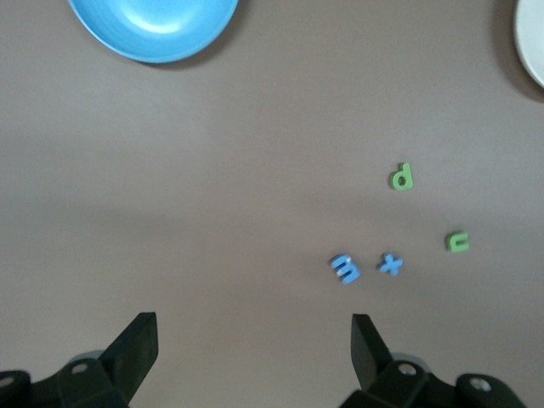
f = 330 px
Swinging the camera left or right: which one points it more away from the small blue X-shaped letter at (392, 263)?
left
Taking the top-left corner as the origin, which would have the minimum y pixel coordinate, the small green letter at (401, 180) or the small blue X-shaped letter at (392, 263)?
the small green letter
